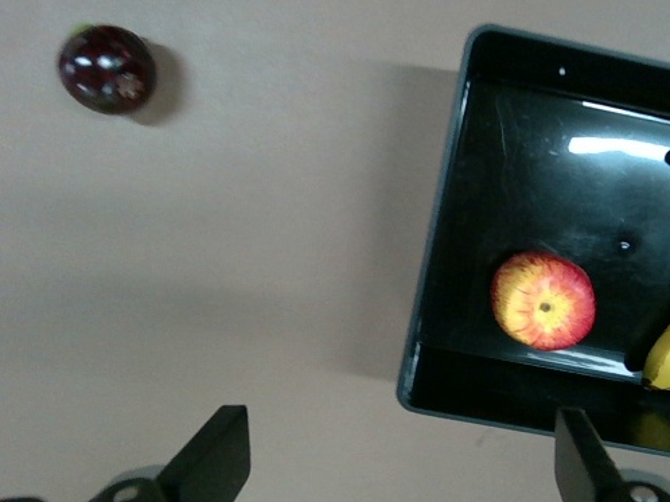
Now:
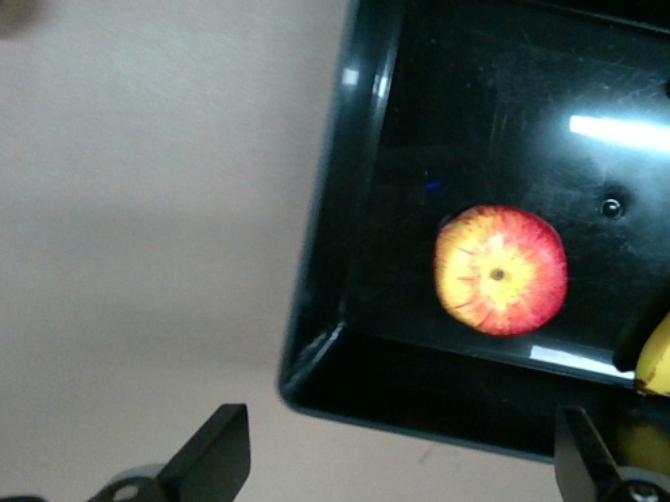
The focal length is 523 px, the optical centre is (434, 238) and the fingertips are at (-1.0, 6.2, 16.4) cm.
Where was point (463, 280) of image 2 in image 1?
[521, 312]
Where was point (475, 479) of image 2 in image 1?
[520, 456]
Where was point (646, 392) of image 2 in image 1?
[651, 388]
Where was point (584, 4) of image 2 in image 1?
[603, 96]
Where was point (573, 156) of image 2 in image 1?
[595, 210]
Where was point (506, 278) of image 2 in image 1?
[551, 310]
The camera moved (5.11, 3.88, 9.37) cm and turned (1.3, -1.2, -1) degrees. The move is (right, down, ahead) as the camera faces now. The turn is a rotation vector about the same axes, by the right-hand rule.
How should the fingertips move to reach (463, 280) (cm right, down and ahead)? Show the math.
In image 1: (521, 312)
Lens distortion: small
Corrected for the turn = (521, 312) rotated by (-1.3, 1.2, 1) degrees = (531, 326)
Disparity in x = 531 - 463 = 68 px
Pixels from centre = 531 - 434 = 97 px
Depth = (focal length * move right - pixels from centre * move ahead) / disparity = (523 * 5.11 - 97 * 9.37) / 68 = (2672.53 - 908.89) / 68 = 1763.64 / 68 = 25.9 cm
Right of the camera = (x - centre x) * depth / focal length = (463 - 434) * 25.9 / 523 = 1.4 cm
Down from the camera = (y - centre y) * depth / focal length = (280 - 238) * 25.9 / 523 = 2.1 cm
From the fingertips = (right, down, depth) - fingertips = (1.4, 2.1, 25.9) - (-1.0, 6.2, 16.4) = (2.4, -4.1, 9.5) cm
Would closing now pinch that exact spot? no
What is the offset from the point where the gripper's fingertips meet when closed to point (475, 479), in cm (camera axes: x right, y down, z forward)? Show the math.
In image 1: (520, 456)
Lens distortion: small
Corrected for the turn = (520, 456) rotated by (-1.3, 1.2, 1) degrees = (528, 472)
Disparity in x = 528 - 475 = 53 px
Pixels from centre = 528 - 434 = 94 px
Depth = (focal length * move right - pixels from centre * move ahead) / disparity = (523 * 5.11 - 94 * 9.37) / 53 = (2672.53 - 880.78) / 53 = 1791.75 / 53 = 33.8 cm
Right of the camera = (x - centre x) * depth / focal length = (475 - 434) * 33.8 / 523 = 2.6 cm
Down from the camera = (y - centre y) * depth / focal length = (479 - 238) * 33.8 / 523 = 15.6 cm
From the fingertips = (right, down, depth) - fingertips = (2.6, 15.6, 33.8) - (-1.0, 6.2, 16.4) = (3.6, 9.4, 17.4) cm
Would closing now pinch that exact spot? no
